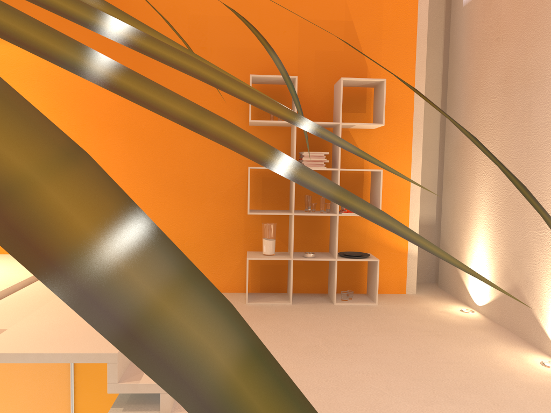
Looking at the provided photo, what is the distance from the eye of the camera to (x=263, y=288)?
462cm

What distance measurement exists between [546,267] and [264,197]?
241 centimetres

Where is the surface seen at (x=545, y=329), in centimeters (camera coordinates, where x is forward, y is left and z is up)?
(320, -181, -82)

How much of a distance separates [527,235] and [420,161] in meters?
1.40

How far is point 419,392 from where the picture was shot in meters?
2.58

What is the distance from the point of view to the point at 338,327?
364 cm

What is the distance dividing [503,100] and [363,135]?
4.11 feet

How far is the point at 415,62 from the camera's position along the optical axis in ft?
14.9

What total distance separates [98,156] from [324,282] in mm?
2455

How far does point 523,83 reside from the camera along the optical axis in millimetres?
3513

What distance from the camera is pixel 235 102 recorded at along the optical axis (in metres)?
4.48

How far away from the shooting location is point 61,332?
2.54m

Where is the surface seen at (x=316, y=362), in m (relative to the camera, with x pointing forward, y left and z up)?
(2.96, -0.26, -0.97)

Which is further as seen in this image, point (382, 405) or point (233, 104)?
point (233, 104)

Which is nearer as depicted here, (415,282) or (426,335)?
(426,335)

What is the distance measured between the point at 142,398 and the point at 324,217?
260 cm

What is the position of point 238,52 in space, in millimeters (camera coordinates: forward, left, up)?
(4445, 348, 1436)

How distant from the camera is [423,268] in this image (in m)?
5.21

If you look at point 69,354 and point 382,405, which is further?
point 382,405

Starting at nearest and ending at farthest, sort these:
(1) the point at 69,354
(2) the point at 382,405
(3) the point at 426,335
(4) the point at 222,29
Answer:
(1) the point at 69,354, (2) the point at 382,405, (3) the point at 426,335, (4) the point at 222,29

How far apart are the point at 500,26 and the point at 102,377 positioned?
473 cm

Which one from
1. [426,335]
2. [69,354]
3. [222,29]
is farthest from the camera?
[222,29]

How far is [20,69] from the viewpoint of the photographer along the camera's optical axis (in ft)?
14.3
